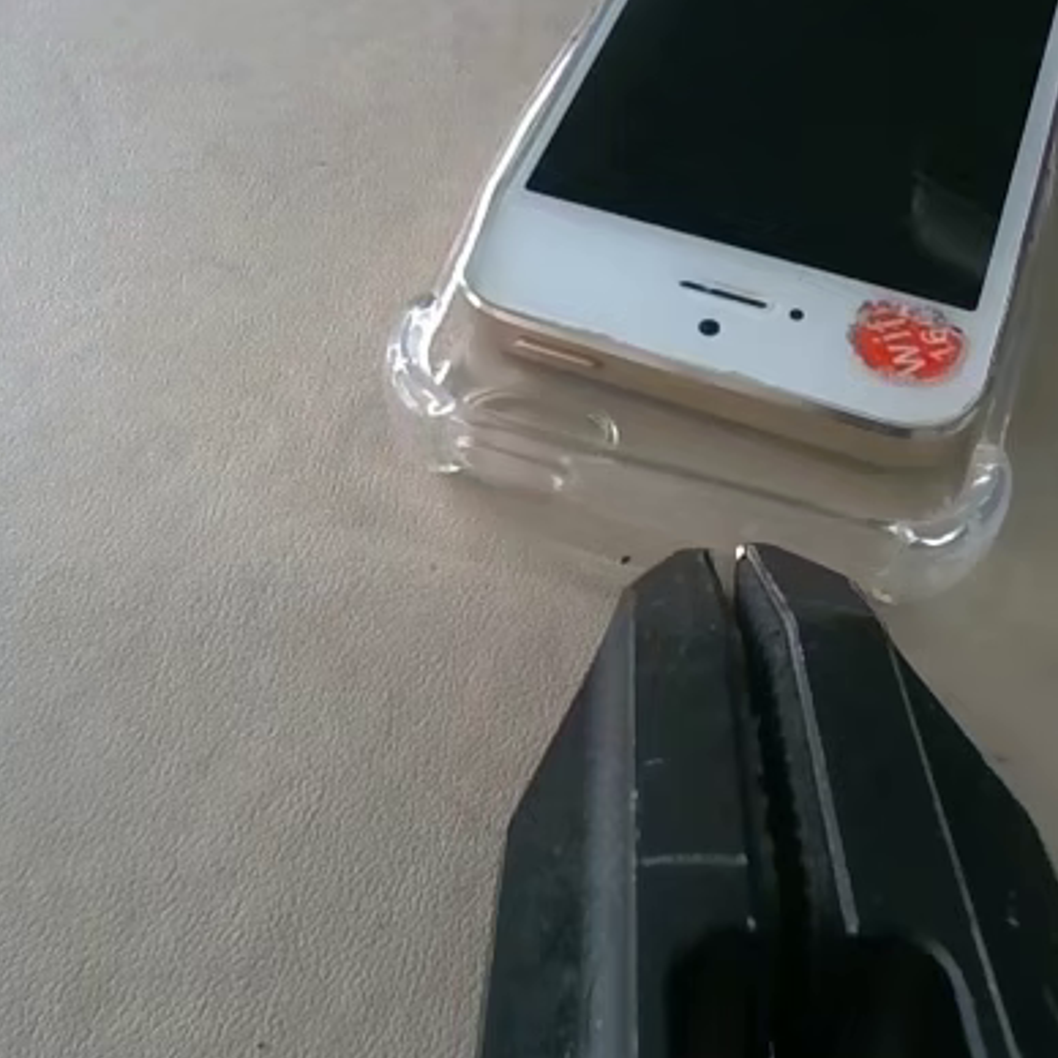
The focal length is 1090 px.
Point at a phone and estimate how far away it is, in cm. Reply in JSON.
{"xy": [764, 197], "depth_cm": 11.1}
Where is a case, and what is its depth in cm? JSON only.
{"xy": [672, 475], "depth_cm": 10.7}
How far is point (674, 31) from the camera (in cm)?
12.5
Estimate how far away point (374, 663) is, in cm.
11.6
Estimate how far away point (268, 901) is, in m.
0.088
